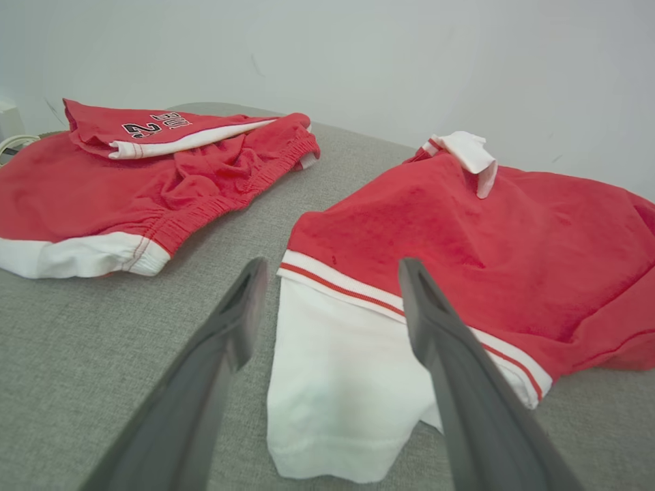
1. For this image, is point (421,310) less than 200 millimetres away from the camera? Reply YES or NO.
YES
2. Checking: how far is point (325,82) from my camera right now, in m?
around 0.556 metres
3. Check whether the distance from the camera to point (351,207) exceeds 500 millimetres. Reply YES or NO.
NO
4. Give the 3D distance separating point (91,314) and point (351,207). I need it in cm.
around 15.1 centimetres
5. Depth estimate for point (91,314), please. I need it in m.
around 0.165 metres
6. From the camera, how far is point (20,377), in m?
around 0.140 metres
